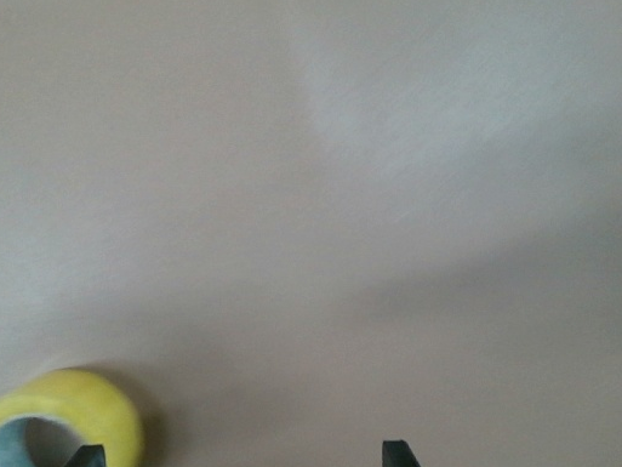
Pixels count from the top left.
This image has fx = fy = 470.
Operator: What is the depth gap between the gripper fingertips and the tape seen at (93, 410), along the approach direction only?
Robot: 150 mm
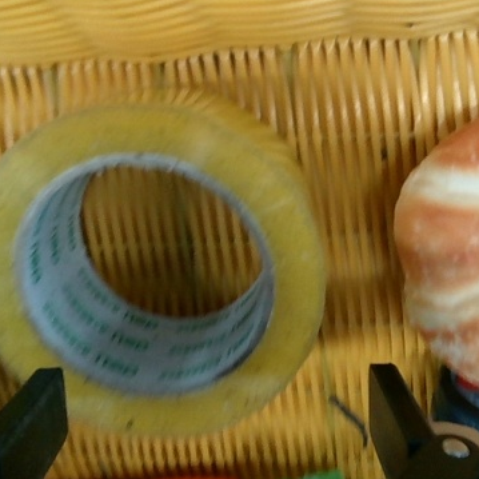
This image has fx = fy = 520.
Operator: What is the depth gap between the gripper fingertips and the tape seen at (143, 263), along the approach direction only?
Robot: 46 mm
